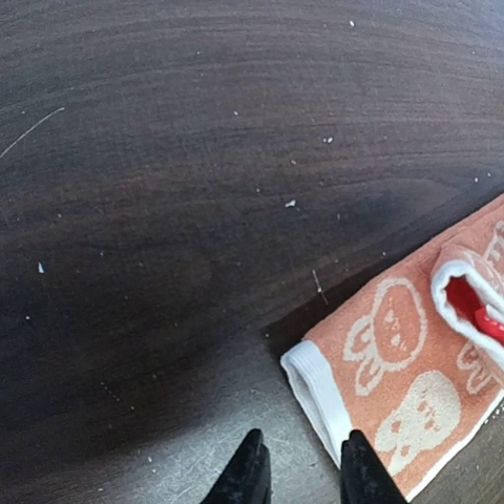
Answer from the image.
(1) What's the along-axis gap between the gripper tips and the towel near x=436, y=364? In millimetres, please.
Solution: 87
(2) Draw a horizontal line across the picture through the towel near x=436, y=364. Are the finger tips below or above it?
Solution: below
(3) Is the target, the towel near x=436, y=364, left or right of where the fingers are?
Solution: right
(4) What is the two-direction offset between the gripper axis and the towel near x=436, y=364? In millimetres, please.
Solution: 77 to the right, then 47 down
